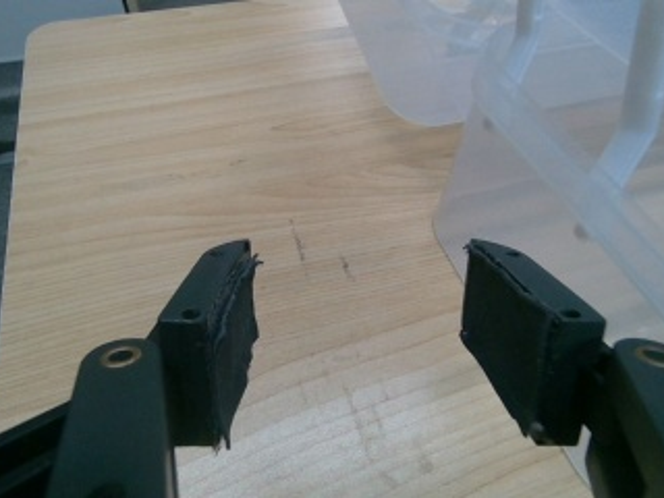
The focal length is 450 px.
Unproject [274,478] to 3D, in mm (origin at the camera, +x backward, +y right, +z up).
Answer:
(-179, -23, -92)

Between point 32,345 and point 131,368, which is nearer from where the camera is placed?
point 131,368

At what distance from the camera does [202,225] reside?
0.251 m

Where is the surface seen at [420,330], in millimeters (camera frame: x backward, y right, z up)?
(-222, 43, -40)

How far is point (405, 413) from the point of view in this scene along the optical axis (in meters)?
0.197

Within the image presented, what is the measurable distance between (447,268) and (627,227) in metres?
0.114

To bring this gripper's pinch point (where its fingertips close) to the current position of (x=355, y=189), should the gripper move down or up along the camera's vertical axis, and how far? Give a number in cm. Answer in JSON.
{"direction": "up", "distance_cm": 4.3}

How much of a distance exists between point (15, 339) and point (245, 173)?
0.490 feet

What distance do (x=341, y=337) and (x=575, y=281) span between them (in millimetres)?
103

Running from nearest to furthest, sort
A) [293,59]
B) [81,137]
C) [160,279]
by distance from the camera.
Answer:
[160,279] < [81,137] < [293,59]

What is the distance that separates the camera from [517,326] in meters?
0.082

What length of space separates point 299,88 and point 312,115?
0.106 ft

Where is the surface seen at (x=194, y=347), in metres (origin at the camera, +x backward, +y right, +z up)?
(-0.070, -0.022, -0.016)

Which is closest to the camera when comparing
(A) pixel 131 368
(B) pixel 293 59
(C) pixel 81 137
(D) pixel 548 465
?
(A) pixel 131 368

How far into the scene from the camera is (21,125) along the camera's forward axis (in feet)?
0.943

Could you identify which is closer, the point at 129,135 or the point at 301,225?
the point at 301,225

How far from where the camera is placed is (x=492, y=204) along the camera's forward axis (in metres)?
0.202

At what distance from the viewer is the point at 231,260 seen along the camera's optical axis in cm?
9.0

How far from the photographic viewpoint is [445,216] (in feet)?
0.807

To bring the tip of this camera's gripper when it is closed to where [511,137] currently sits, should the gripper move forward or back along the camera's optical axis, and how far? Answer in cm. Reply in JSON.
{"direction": "forward", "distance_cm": 5.9}

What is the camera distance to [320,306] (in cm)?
22.6

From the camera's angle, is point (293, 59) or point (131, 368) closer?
point (131, 368)

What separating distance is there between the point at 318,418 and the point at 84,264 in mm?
145

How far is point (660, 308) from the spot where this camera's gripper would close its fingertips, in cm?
8.9

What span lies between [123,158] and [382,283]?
0.178 metres

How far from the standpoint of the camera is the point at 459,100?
28.5 cm

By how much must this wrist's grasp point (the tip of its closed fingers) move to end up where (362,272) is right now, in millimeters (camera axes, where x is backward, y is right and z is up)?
(-126, 11, -5)
